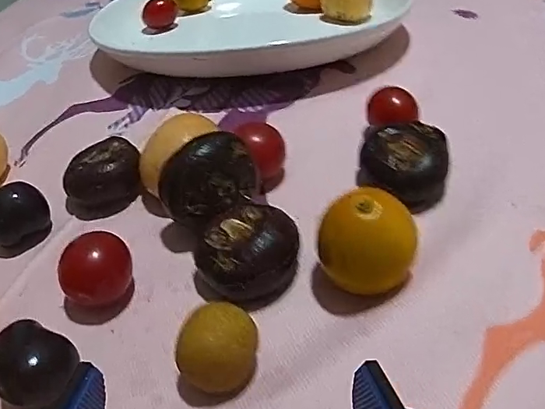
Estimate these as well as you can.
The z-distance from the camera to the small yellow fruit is 14.3 centimeters.
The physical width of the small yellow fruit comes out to 2.6 centimeters.
